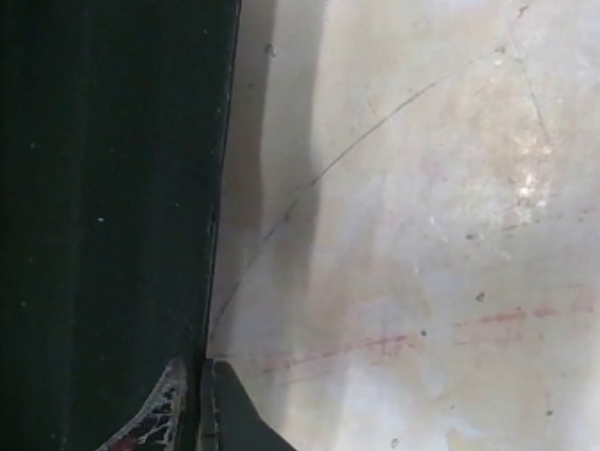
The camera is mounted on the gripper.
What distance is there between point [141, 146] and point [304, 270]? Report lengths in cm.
5.5 cm
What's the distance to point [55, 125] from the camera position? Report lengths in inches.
7.5 in
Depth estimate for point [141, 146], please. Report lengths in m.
0.181 m
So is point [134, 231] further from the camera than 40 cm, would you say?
No
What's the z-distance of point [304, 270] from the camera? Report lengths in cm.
16.5 cm
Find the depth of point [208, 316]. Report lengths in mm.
176 mm
